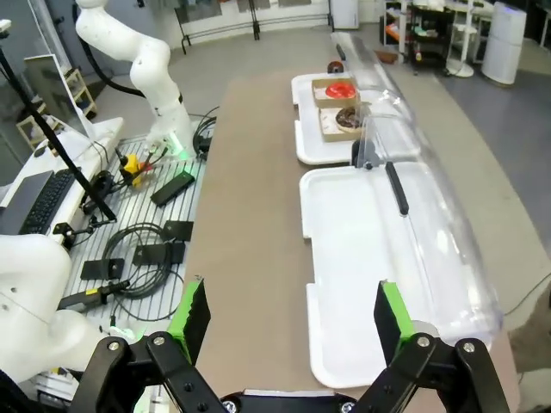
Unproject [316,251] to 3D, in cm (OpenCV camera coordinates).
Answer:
(7.2, 7.0, 57.3)

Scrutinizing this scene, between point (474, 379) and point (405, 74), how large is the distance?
129.05 inches

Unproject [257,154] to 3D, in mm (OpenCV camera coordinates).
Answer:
(-50, -153, 797)

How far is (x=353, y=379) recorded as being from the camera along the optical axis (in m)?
0.41

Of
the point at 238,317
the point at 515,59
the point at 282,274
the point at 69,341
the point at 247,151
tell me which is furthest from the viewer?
the point at 515,59

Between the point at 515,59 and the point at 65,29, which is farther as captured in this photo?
the point at 65,29

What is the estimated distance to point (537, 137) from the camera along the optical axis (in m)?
1.96

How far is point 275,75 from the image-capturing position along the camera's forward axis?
107.4 cm

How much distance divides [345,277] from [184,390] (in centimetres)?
49.1

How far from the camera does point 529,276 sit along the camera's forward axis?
129.6 centimetres

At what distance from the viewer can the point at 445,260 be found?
335 millimetres

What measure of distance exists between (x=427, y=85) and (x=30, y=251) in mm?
3122

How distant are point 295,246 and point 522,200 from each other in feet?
6.12

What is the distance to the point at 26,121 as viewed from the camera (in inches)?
93.02

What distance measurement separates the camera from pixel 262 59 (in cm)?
327.1

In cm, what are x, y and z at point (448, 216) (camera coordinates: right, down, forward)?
(23.3, 0.4, 38.0)

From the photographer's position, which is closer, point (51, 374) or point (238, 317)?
point (238, 317)

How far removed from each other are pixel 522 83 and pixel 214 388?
157.15 inches

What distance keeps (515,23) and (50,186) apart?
389.8 cm

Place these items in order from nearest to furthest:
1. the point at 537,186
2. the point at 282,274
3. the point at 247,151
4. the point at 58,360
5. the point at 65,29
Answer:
the point at 58,360 → the point at 282,274 → the point at 247,151 → the point at 537,186 → the point at 65,29

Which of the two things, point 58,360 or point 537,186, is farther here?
point 537,186

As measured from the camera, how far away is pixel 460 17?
247.7cm

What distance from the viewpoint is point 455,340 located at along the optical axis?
0.29m
